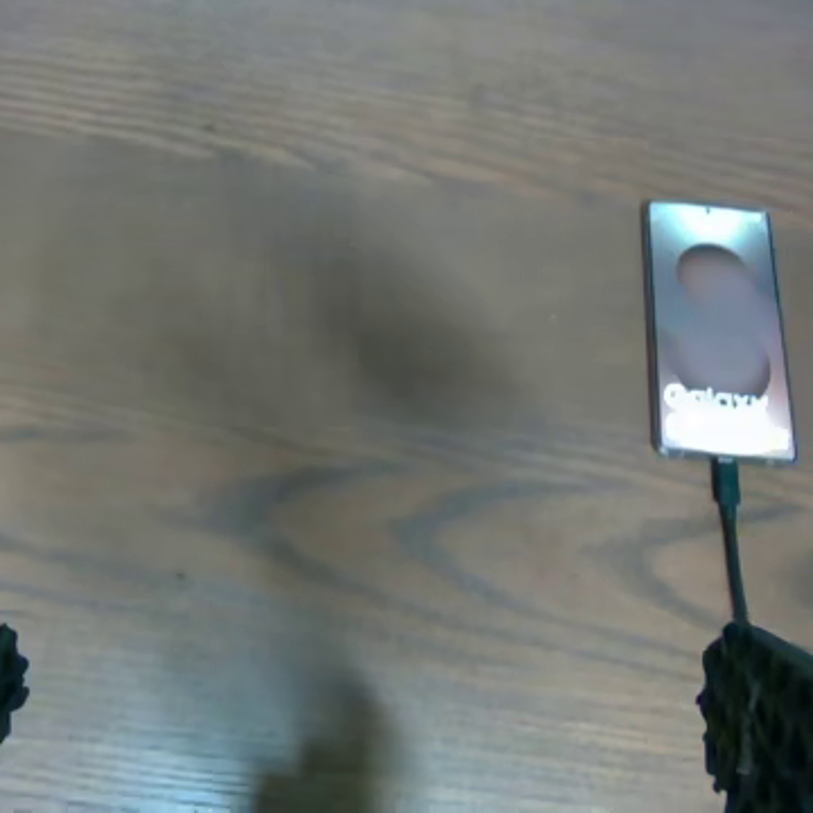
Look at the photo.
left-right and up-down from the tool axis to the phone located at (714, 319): right by 20.5cm; down by 6.9cm
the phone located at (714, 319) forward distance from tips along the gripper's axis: 33.6cm
